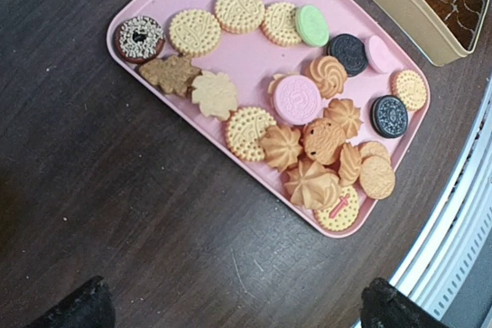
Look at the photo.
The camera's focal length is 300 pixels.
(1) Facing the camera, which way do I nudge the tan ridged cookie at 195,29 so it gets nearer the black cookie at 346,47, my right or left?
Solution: Left.
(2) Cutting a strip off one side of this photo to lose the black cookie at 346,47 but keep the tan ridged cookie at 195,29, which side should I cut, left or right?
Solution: Right.
